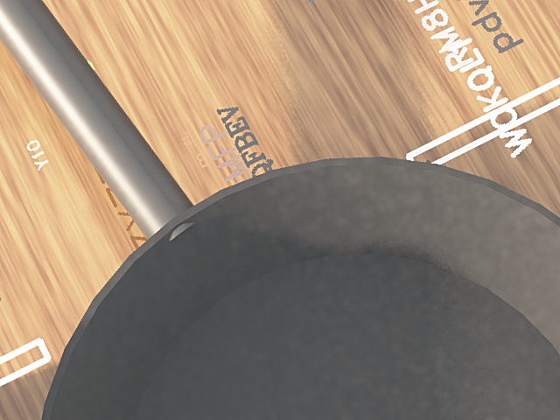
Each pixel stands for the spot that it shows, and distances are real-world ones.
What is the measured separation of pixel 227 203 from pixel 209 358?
0.06 metres

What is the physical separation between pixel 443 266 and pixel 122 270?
130mm

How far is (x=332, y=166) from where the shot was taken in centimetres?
55.1

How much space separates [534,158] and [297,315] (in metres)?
0.12

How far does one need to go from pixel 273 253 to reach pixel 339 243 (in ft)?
0.09

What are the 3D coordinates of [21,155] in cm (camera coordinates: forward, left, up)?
(59.9, 10.6, 2.2)

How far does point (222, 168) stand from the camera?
59.7cm

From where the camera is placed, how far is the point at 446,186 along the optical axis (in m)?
0.55

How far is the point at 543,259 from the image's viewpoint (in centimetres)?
55.6

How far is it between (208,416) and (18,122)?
14.6 centimetres

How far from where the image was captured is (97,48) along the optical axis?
24.11 inches

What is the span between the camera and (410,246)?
1.896ft

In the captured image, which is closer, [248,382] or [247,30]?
[248,382]

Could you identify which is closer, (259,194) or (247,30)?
(259,194)

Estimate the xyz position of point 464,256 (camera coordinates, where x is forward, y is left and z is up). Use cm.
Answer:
(57.4, -7.2, -1.8)

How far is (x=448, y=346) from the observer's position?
0.57 metres

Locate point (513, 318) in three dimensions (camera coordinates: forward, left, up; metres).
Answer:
(0.576, -0.092, -0.042)

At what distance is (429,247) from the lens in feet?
1.89

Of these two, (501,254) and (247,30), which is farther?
(247,30)

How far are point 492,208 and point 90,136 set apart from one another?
0.15 metres

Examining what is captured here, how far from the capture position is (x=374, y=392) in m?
0.57
